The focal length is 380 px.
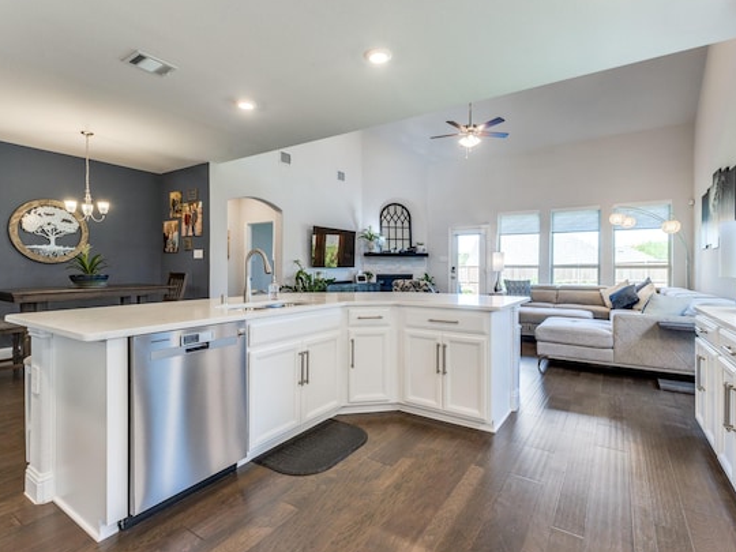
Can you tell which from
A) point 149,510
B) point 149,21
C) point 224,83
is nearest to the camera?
point 149,510

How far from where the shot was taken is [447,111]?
736 centimetres

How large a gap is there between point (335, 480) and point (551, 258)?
722 cm

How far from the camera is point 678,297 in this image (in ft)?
13.3

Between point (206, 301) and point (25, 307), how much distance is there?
9.14 feet

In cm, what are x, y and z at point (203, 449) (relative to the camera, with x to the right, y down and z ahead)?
(-82, 86, 189)

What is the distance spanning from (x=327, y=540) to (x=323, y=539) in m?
0.02

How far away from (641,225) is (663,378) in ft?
13.7

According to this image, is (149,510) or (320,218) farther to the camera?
(320,218)

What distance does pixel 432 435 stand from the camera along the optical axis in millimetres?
2600

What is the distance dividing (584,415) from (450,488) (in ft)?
5.31

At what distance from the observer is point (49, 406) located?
1810 mm

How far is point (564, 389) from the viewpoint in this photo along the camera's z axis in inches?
144

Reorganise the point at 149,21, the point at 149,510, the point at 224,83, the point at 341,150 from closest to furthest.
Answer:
1. the point at 149,510
2. the point at 149,21
3. the point at 224,83
4. the point at 341,150

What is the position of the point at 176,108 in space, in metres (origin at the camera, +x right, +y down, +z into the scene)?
(-1.69, -1.47, 3.30)

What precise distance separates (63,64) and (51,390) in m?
2.21

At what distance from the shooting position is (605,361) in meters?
4.14

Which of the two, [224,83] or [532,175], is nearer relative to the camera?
[224,83]

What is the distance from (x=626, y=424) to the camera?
2828 millimetres

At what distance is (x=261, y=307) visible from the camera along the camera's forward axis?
252 centimetres

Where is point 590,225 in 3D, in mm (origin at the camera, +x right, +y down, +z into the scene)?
(4357, -992, 7595)

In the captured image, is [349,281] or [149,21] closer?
[149,21]

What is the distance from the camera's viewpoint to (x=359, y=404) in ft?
9.63
